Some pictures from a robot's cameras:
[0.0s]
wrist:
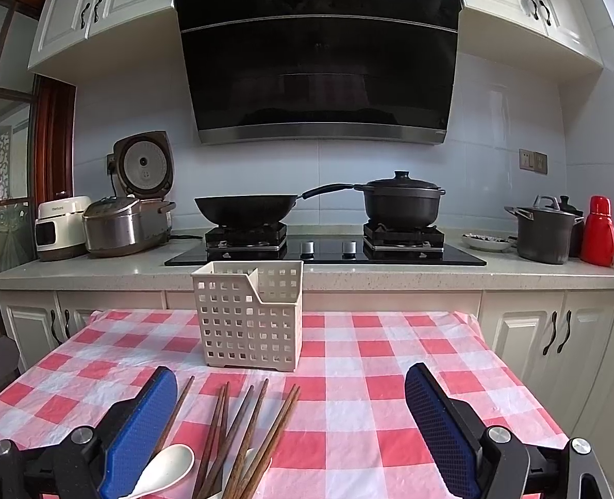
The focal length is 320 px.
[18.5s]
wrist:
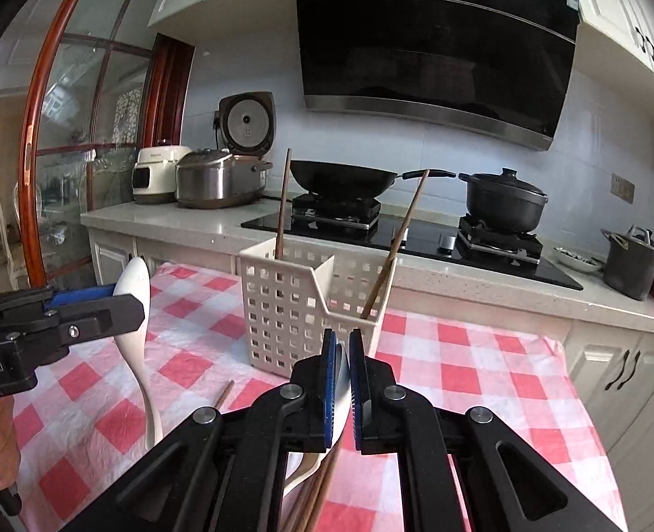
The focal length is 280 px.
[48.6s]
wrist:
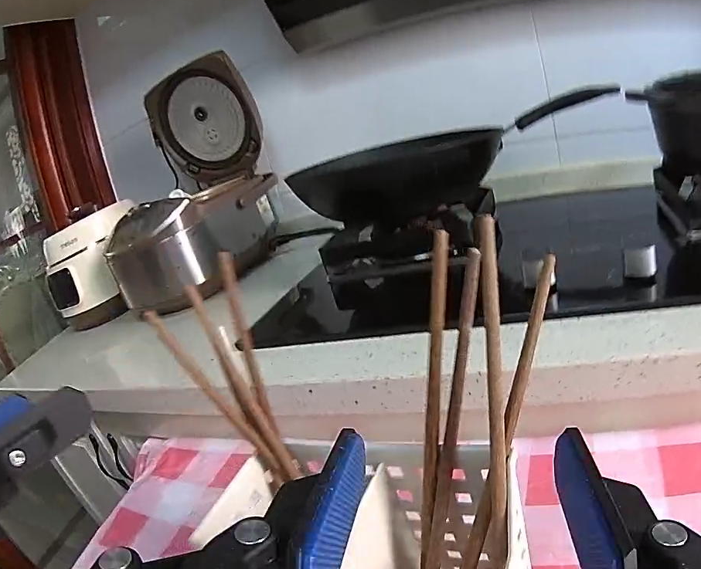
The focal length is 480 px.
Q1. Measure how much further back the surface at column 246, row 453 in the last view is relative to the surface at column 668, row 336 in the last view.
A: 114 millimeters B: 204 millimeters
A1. B

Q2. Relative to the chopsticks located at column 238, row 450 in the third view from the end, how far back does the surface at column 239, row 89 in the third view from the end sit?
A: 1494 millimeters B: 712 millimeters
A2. B

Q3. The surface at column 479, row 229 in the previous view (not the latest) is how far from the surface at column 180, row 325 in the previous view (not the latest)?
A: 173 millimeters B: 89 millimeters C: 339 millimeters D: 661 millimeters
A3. D

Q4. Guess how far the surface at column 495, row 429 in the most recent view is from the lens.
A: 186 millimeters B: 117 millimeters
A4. A

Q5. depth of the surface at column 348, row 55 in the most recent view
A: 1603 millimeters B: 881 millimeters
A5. B

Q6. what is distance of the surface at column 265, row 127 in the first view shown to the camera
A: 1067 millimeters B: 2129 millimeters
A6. A

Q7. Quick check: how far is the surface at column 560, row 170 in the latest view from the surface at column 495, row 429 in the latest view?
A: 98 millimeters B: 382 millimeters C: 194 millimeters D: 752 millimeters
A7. D

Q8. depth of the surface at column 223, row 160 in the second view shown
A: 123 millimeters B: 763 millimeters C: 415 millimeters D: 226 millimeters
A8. B

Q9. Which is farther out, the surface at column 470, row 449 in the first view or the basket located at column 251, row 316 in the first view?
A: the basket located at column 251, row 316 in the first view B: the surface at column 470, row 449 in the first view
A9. A

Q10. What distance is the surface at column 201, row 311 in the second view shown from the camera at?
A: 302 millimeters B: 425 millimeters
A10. B

